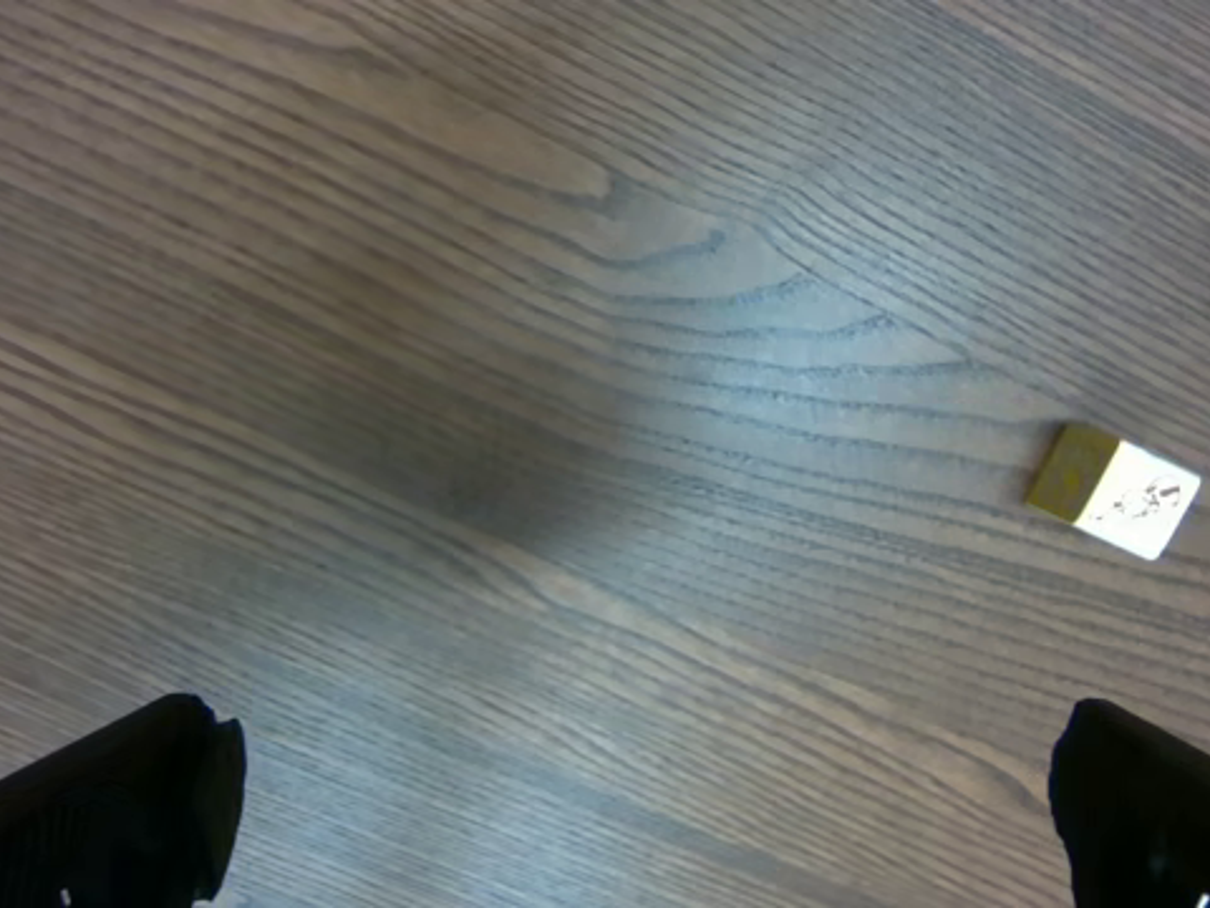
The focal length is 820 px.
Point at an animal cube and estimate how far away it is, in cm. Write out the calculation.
Position in the image: (1110, 488)
Edge pixels: (1092, 534), (1133, 448)
Apparent size = √((1133 − 1092)² + (534 − 448)²) = 95 px
Actual size ≈ 2.9 cm
Depth = focal length × actual size / apparent size = 820 × 2.9 / 95 = 25.0 cm
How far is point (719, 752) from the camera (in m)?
0.293
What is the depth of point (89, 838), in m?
0.076
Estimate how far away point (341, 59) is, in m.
0.244
